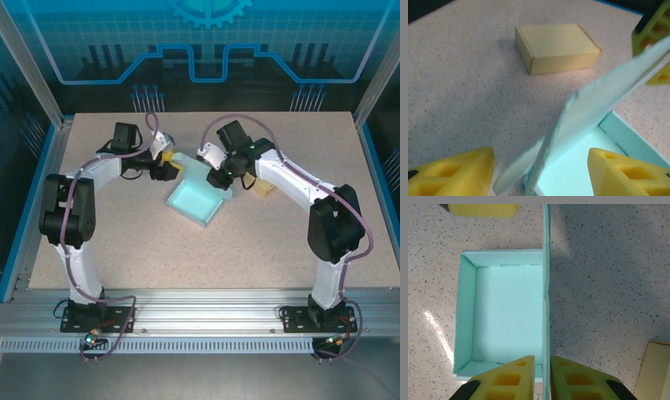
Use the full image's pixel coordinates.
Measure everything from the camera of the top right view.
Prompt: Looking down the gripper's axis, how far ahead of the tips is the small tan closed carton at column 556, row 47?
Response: 0.244 metres.

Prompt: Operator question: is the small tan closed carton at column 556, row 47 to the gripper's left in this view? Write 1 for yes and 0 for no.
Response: 0

